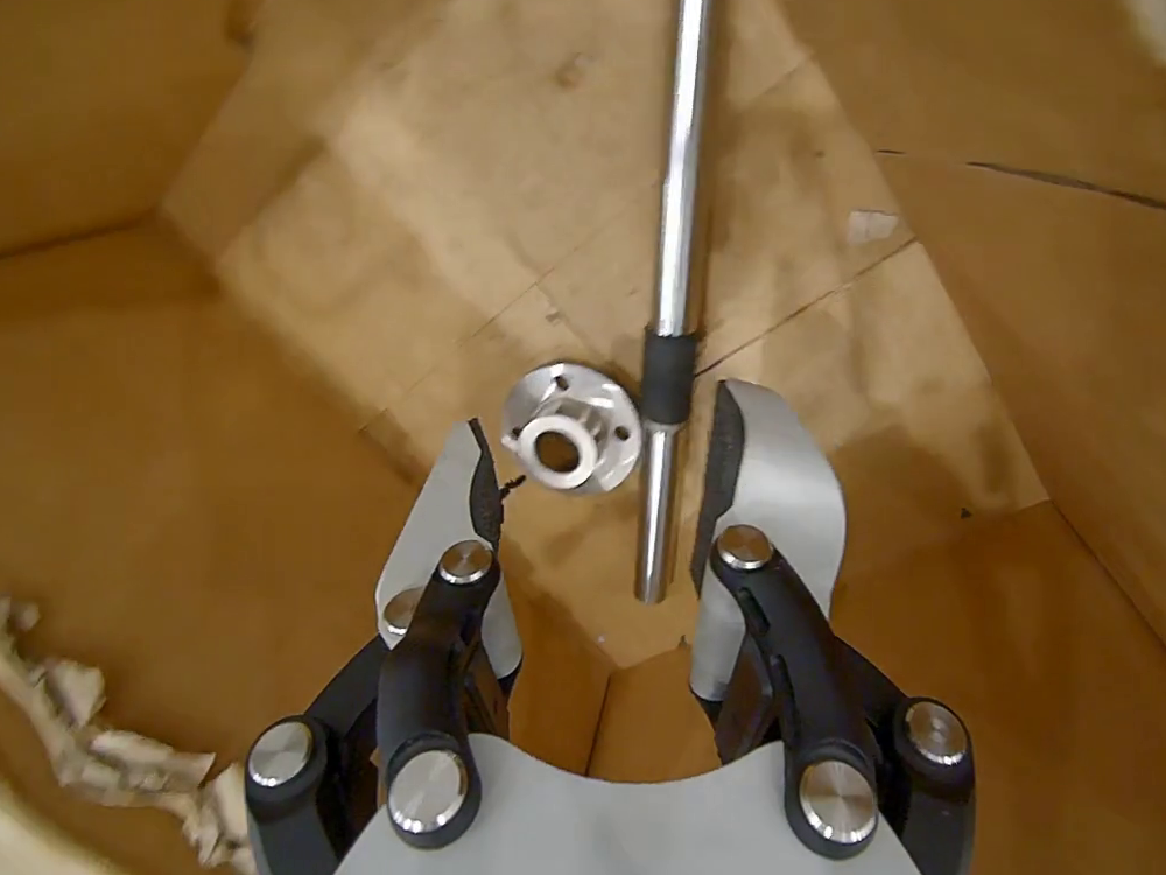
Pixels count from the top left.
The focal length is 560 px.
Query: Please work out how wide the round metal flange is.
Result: 56 mm
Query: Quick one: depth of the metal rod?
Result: 163 mm
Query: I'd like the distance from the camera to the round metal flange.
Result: 212 mm
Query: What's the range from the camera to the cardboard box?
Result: 182 mm
